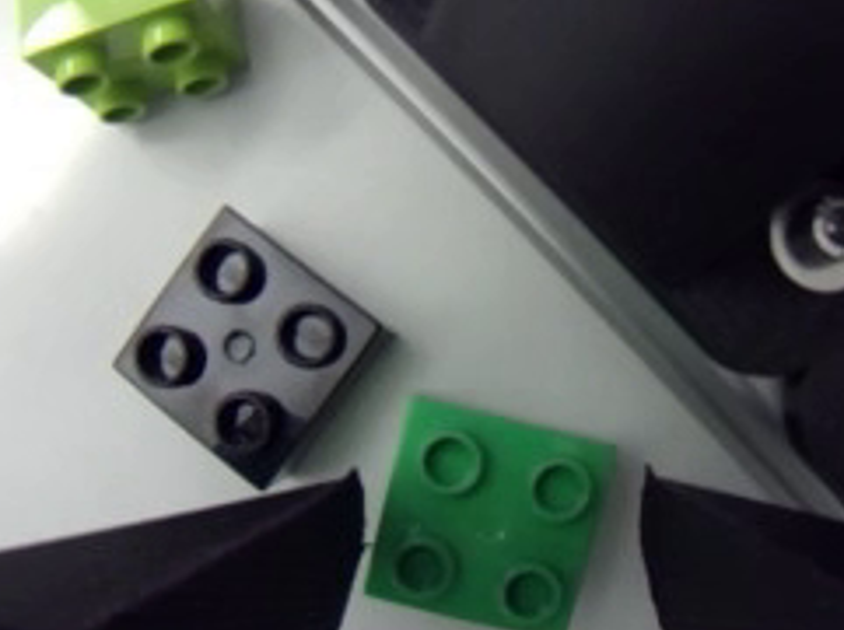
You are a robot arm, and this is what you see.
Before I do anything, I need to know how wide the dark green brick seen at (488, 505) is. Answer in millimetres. Approximately 31 mm.
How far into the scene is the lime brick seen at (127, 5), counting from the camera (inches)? About 4.2 in from the camera.
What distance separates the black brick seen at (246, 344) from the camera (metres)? 0.115 m from the camera.
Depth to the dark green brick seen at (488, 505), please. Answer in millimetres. About 113 mm from the camera.
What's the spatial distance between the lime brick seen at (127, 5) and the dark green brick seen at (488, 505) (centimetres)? Around 9.3 cm, point to point.
